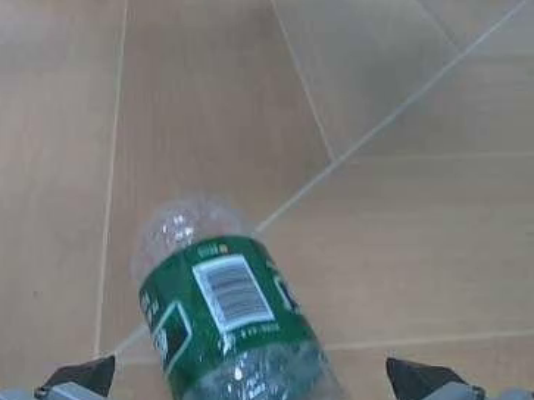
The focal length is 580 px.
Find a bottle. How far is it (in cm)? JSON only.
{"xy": [241, 356], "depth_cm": 19.4}
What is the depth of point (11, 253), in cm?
30.8
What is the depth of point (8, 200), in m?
0.34
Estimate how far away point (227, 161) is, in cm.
36.9
